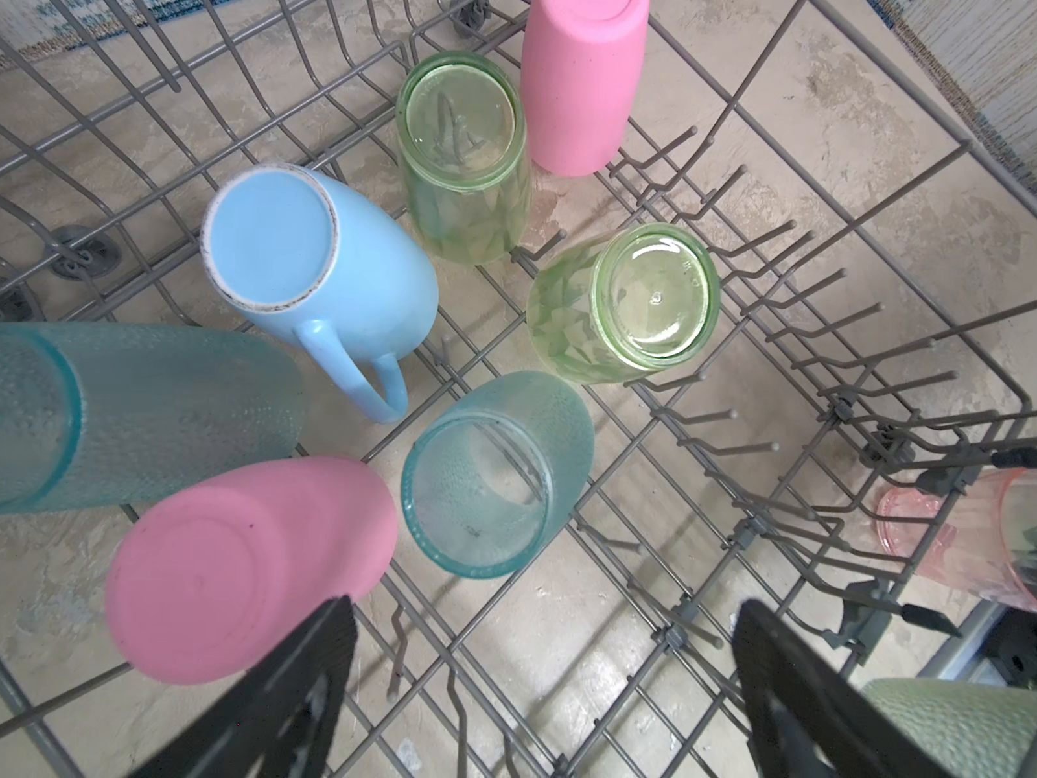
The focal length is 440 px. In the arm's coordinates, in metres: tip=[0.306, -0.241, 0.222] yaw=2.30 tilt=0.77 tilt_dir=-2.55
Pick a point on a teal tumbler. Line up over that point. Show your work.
Teal tumbler: pixel (93, 414)
Where the gripper would land: (494, 553)
Gap right in the image ≈ -0.140 m
Gap up in the image ≈ 0.052 m
Image right, in the arm's axes = (cos(yaw), sin(yaw)) = (cos(2.30), sin(2.30)) = (-0.666, 0.746)
Image up, in the arm's axes = (-sin(yaw), cos(yaw)) = (-0.746, -0.666)
Move = gap right × image right + gap up × image up = -0.140 × (-0.666, 0.746) + 0.052 × (-0.746, -0.666) = (0.054, -0.139) m
Target = tip + move = (0.306, -0.241) + (0.054, -0.139) = (0.360, -0.380) m
Length of the move = √(0.054² + (-0.139)²) = 0.149 m
Lined up before moving (within 0.02 m)? 0.149 ≥ 0.02, so no
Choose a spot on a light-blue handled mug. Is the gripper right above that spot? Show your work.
Light-blue handled mug: pixel (314, 263)
Where the gripper would land: (494, 553)
Gap right in the image ≈ -0.082 m
Gap up in the image ≈ 0.112 m
Image right, in the arm's axes = (cos(yaw), sin(yaw)) = (cos(2.30), sin(2.30)) = (-0.666, 0.746)
Image up, in the arm's axes = (-sin(yaw), cos(yaw)) = (-0.746, -0.666)
Move = gap right × image right + gap up × image up = -0.082 × (-0.666, 0.746) + 0.112 × (-0.746, -0.666) = (-0.029, -0.136) m
Target = tip + move = (0.306, -0.241) + (-0.029, -0.136) = (0.277, -0.377) m
Length of the move = √((-0.029)² + (-0.136)²) = 0.139 m
Lined up (within 0.02 m)? 0.139 ≥ 0.02, so no
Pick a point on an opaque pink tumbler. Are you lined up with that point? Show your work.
Opaque pink tumbler: pixel (279, 536)
Where the gripper would land: (494, 553)
Gap right in the image ≈ -0.080 m
Gap up in the image ≈ 0.015 m
Image right, in the arm's axes = (cos(yaw), sin(yaw)) = (cos(2.30), sin(2.30)) = (-0.666, 0.746)
Image up, in the arm's axes = (-sin(yaw), cos(yaw)) = (-0.746, -0.666)
Move = gap right × image right + gap up × image up = -0.080 × (-0.666, 0.746) + 0.015 × (-0.746, -0.666) = (0.042, -0.070) m
Target = tip + move = (0.306, -0.241) + (0.042, -0.070) = (0.348, -0.311) m
Length of the move = √(0.042² + (-0.070)²) = 0.082 m
Lined up (within 0.02 m)? 0.082 ≥ 0.02, so no
